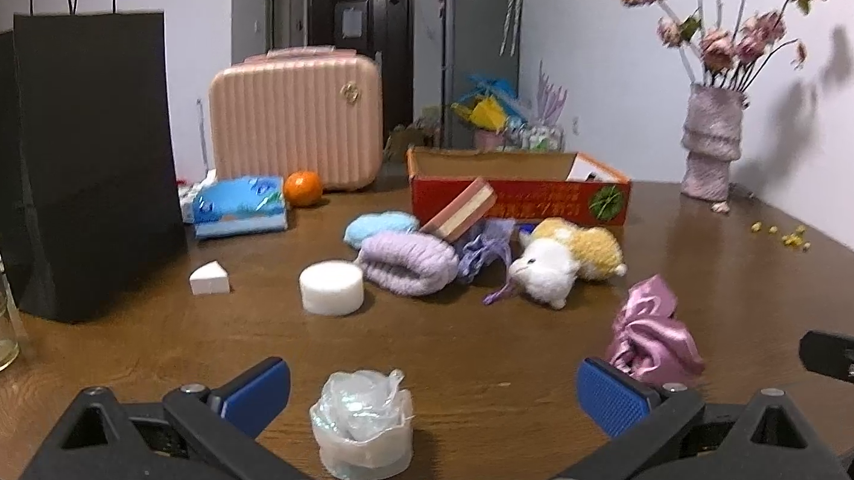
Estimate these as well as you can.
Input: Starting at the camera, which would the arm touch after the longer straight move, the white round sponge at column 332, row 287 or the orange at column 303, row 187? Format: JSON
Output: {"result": "the orange"}
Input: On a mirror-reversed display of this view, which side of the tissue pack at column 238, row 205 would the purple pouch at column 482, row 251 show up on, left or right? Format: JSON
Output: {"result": "left"}
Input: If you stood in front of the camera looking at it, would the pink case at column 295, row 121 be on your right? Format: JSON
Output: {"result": "yes"}
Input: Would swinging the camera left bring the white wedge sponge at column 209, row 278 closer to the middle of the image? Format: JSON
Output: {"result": "yes"}
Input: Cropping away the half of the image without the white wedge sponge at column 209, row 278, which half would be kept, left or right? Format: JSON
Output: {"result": "left"}
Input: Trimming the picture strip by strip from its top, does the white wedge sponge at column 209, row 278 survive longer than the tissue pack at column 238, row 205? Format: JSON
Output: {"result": "yes"}
